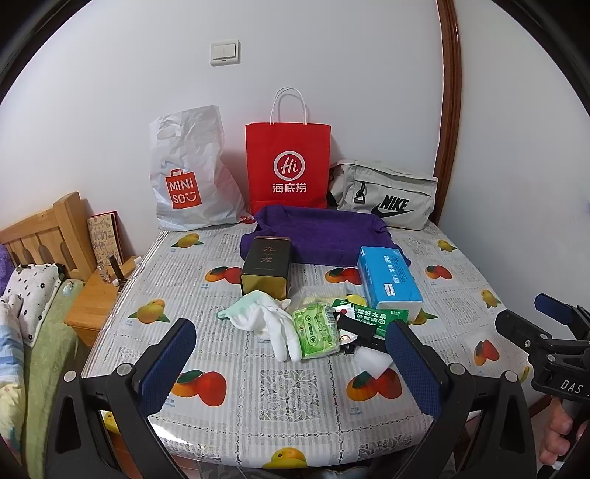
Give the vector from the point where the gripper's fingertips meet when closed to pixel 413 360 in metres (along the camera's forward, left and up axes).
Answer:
(-0.054, -0.051, -0.009)

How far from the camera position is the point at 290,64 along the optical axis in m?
0.506

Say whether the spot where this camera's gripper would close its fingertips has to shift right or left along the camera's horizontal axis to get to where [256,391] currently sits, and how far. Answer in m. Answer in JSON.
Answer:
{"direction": "left", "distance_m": 0.047}

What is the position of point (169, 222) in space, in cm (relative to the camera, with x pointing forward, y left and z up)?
(57.7, 34.8, 9.7)

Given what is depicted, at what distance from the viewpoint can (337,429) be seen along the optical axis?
0.218 meters

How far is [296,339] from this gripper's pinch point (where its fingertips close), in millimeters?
185

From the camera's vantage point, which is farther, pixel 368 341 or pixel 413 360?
pixel 368 341

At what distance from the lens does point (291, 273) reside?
0.466 meters

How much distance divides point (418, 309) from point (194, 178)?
1.810 ft

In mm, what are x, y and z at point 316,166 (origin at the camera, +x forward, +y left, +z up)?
(594, -70, 250)

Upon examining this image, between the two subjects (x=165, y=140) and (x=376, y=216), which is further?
(x=376, y=216)

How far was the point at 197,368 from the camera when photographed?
281mm

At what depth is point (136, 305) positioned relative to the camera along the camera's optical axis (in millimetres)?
362

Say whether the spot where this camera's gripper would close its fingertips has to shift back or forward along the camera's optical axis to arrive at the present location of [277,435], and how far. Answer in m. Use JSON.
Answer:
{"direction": "forward", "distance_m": 0.081}

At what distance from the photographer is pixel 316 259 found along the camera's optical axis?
1.591ft

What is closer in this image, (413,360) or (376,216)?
(413,360)

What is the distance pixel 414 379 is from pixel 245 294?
32.0 centimetres

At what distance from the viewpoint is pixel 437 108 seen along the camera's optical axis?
0.596 meters

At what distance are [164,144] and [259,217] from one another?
0.310 meters

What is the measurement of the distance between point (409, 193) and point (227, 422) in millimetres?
709

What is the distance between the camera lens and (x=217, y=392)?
0.255 meters

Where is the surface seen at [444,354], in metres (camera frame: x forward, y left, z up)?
(0.294, -0.261, -0.167)

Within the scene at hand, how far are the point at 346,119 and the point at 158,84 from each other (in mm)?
629

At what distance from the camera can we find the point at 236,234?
586 millimetres

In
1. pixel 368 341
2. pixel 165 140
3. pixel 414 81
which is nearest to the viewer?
pixel 368 341

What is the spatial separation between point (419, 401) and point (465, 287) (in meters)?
0.523

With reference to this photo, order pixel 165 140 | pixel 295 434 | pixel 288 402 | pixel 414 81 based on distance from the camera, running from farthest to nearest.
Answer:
pixel 414 81 → pixel 165 140 → pixel 288 402 → pixel 295 434
